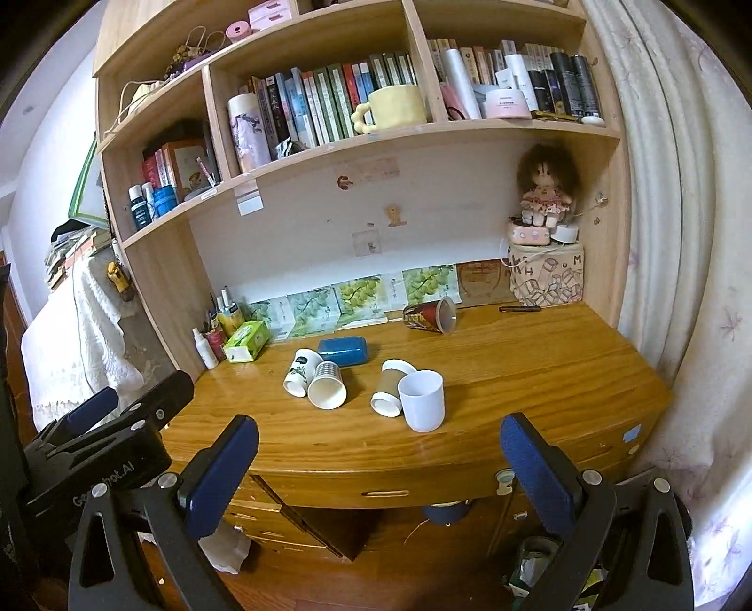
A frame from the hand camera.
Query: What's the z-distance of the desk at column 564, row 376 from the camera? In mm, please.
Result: 460 mm
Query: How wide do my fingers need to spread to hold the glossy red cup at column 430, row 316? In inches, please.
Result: 2.7 in
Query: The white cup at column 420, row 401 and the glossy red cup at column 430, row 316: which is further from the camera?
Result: the glossy red cup
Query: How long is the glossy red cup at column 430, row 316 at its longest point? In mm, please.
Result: 131 mm
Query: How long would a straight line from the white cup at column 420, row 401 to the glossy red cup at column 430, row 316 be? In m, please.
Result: 0.282 m
